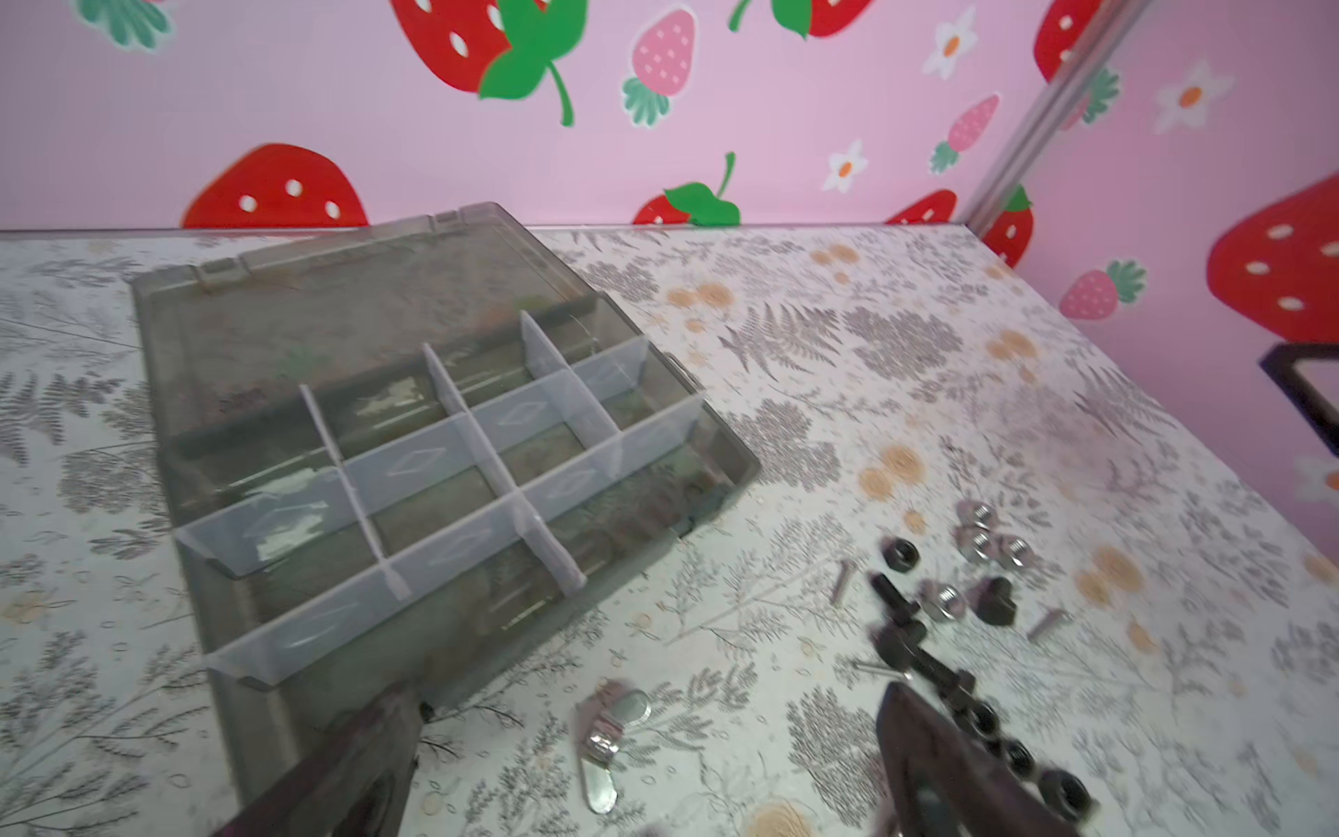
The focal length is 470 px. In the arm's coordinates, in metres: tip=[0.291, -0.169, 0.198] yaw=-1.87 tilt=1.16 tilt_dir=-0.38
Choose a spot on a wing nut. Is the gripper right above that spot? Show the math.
Wing nut: pixel (609, 733)
Spot straight below the gripper: (594, 782)
Gap right in the image ≈ 0.006 m
Gap up in the image ≈ 0.021 m
Image right, in the arm's axes = (cos(yaw), sin(yaw)) = (cos(-1.87), sin(-1.87)) = (-0.295, -0.956)
Image up, in the arm's axes = (-sin(yaw), cos(yaw)) = (0.956, -0.295)
Move = gap right * image right + gap up * image up = 0.006 * (-0.295, -0.956) + 0.021 * (0.956, -0.295) = (0.018, -0.012) m
New position = tip + move = (0.291, -0.169) + (0.018, -0.012) = (0.309, -0.181) m
Length of the move = sqrt(0.018^2 + (-0.012)^2) = 0.022 m
Lined up (within 0.02 m)? 0.022 >= 0.02, so no
